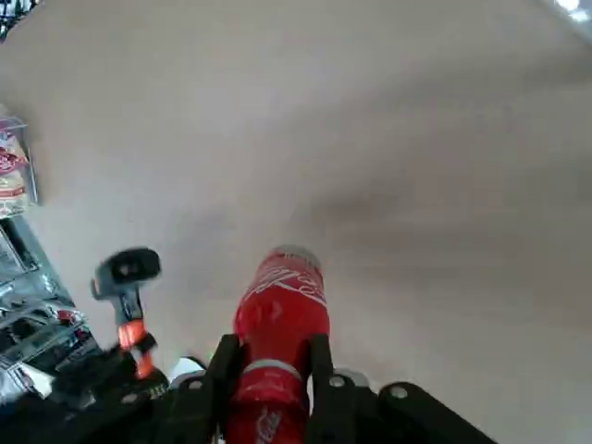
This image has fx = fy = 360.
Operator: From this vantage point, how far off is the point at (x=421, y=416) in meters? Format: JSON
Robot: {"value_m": 0.090}
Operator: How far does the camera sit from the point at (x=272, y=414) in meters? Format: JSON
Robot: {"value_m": 0.110}
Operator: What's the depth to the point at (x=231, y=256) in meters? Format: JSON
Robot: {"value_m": 0.752}
